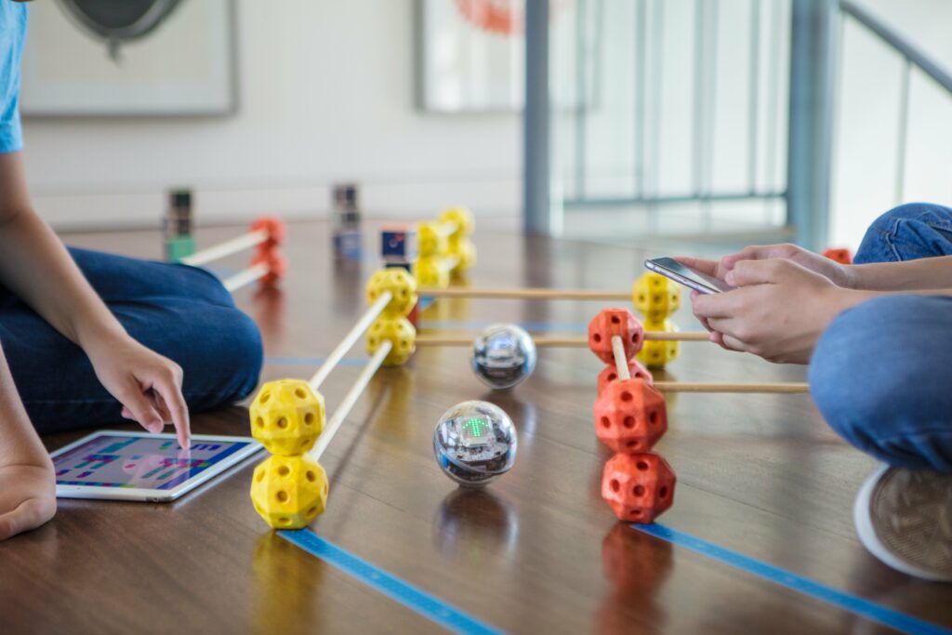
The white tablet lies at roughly 1.6 m from the camera.
